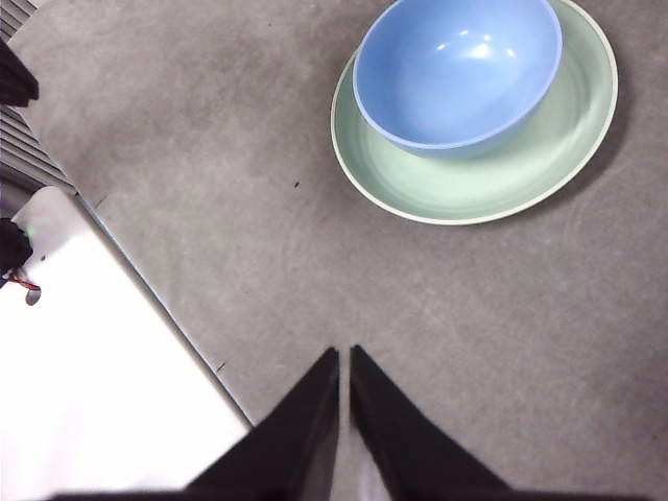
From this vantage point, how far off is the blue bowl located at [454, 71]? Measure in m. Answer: Approx. 0.369 m.
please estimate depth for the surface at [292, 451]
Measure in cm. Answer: Approx. 7.5 cm.
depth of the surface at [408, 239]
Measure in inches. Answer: Approx. 13.7 in.
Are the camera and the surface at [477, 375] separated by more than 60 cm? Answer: Nope.
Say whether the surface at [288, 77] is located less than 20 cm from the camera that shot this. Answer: Nope.
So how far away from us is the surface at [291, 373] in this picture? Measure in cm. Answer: Approx. 34.4 cm.
